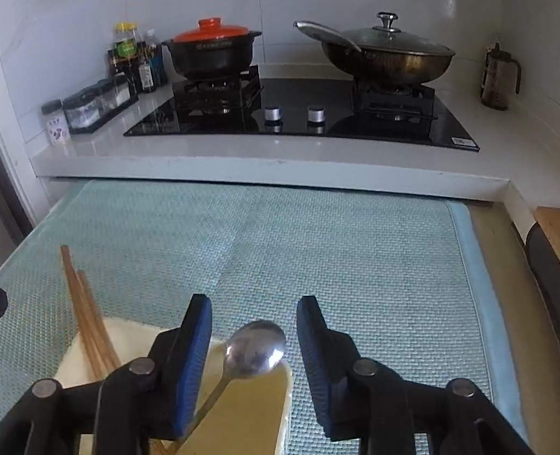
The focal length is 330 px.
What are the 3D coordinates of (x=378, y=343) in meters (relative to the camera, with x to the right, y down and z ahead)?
(0.108, 0.125, 0.334)

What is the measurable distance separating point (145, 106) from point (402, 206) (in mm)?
713

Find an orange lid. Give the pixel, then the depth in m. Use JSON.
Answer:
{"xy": [212, 32], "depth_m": 0.653}

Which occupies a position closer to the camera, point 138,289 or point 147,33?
point 138,289

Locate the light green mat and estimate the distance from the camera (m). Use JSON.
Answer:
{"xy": [366, 253], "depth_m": 0.441}

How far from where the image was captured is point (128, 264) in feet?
1.429

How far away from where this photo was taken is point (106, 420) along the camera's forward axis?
0.169 feet

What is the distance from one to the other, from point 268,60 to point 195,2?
12.16 inches

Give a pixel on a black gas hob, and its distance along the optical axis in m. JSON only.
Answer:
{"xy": [301, 118], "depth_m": 0.647}

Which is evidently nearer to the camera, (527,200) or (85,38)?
(527,200)

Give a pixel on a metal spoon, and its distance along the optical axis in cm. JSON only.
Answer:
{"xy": [255, 350], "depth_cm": 19.8}

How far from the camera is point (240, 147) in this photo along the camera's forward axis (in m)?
0.572

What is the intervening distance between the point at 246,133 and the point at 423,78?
38.9 cm

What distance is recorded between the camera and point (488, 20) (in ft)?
2.361

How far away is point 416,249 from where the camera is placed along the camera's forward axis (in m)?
0.439

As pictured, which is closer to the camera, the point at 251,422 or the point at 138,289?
the point at 251,422

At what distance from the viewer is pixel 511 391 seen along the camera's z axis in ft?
0.858

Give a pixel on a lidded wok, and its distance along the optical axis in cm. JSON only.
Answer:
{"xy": [387, 53], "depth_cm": 54.3}

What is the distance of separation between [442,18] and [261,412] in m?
1.067

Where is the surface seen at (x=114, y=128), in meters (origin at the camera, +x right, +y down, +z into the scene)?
(-0.399, -0.240, 0.707)

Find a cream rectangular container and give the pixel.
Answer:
(236, 436)

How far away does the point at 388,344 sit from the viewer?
1.090 feet

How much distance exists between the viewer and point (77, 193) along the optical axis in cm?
58.6
